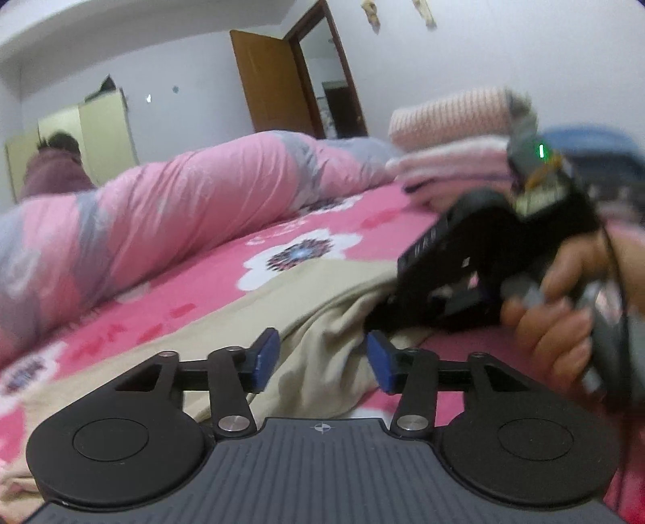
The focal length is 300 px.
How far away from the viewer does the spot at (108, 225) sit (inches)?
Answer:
20.4 in from the camera.
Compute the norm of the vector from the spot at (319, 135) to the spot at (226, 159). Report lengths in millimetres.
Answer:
It's about 2187 mm.
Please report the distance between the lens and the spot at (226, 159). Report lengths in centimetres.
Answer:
69.1 cm, roughly.
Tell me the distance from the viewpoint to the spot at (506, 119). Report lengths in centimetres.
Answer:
About 37.3 cm from the camera.
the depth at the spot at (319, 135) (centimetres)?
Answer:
264.8 cm.
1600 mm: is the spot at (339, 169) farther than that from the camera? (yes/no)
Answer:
No.
